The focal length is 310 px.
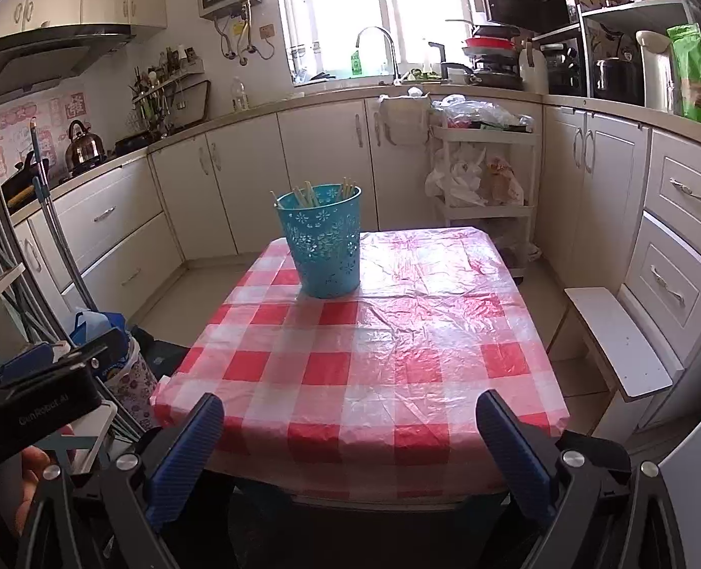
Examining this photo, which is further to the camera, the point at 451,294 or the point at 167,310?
the point at 167,310

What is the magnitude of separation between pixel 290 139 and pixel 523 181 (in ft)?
3.186

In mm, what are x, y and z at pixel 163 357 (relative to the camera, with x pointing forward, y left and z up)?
(1056, 745, -276)

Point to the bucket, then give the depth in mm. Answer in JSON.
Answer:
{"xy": [323, 248], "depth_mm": 455}

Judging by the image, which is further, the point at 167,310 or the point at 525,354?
the point at 167,310

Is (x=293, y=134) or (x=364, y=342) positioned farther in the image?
(x=293, y=134)

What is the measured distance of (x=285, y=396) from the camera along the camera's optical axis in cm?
34.1

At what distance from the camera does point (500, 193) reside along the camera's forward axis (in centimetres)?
108.7

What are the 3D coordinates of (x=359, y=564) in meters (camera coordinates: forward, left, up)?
(0.445, -0.018, -0.569)

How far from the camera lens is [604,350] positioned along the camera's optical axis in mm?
509

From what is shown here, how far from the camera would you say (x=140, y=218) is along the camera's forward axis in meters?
1.286

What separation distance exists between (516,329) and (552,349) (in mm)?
598

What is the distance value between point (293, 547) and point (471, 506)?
0.393 meters

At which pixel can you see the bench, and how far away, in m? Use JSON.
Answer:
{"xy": [616, 340], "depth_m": 0.520}

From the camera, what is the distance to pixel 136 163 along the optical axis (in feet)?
3.957

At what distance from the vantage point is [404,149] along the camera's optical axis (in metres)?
1.176

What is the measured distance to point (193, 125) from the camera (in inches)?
61.56

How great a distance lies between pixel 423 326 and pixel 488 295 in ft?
0.427

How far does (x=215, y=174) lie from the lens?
1342 mm
